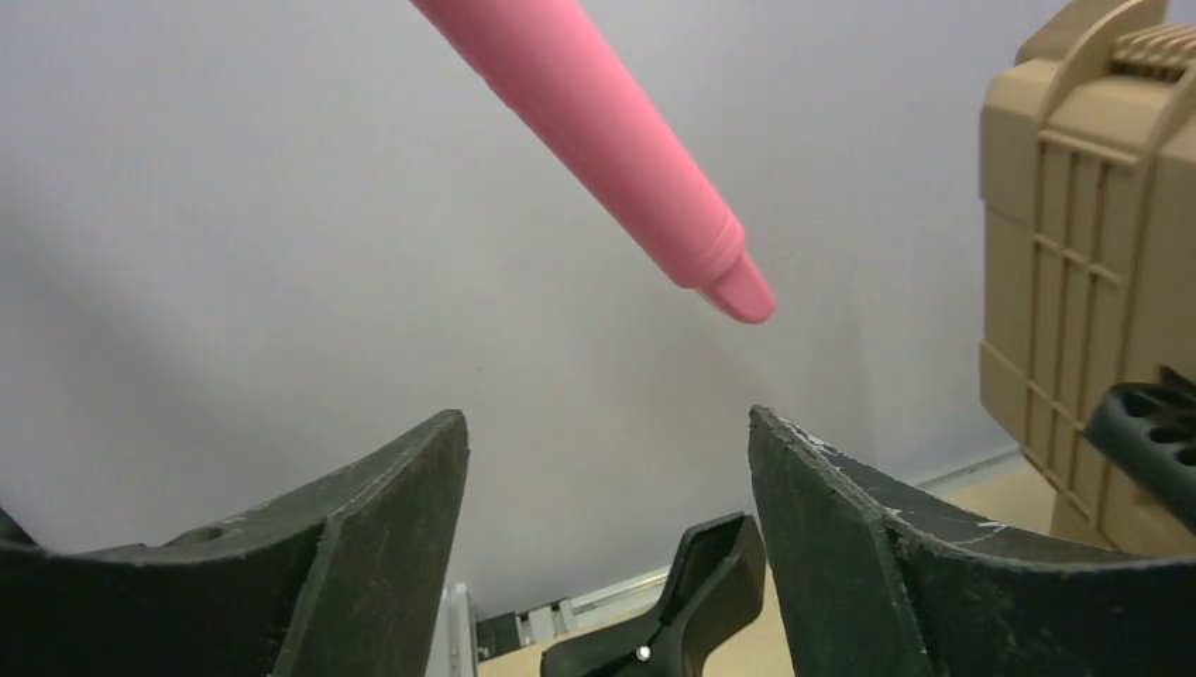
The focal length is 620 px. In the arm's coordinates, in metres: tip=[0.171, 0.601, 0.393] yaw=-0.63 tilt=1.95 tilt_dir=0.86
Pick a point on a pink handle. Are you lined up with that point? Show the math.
Pink handle: at (607, 129)
Going straight down, the gripper lands at: (640, 634)
Offset right in the image ≈ 0.014 m (measured parallel to the ground, though from here the point appears left of the landing spot)
Offset up in the image ≈ 0.056 m
Image right, in the arm's axes = (cos(yaw), sin(yaw)) = (cos(-0.63), sin(-0.63)) = (0.808, -0.589)
Image up, in the arm's axes = (-sin(yaw), cos(yaw)) = (0.589, 0.808)
Move = offset right · image right + offset up · image up = 0.014 · (0.808, -0.589) + 0.056 · (0.589, 0.808) = (0.044, 0.037) m
Goal = tip + move = (0.171, 0.601) + (0.044, 0.037) = (0.215, 0.638) m
Length of the move = √(0.044² + 0.037²) = 0.057 m
Lined up (within 0.02 m)? 0.057 ≥ 0.02, so no
